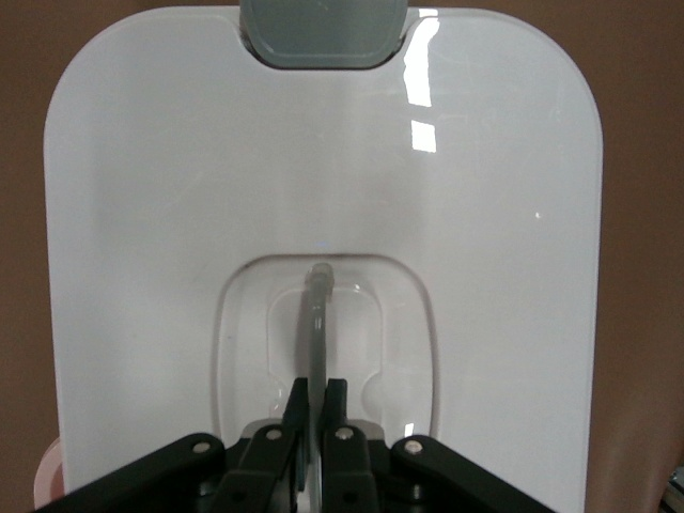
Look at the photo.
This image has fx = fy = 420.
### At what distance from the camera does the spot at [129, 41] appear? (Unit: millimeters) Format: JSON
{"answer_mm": 164}

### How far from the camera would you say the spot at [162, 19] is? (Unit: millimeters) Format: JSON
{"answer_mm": 165}

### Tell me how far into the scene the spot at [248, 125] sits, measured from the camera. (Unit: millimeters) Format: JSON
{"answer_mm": 172}

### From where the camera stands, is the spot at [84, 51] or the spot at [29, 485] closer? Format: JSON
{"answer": "spot at [84, 51]"}

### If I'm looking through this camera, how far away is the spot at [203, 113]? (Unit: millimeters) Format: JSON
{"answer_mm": 171}

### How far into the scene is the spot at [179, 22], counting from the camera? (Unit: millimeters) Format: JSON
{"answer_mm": 166}

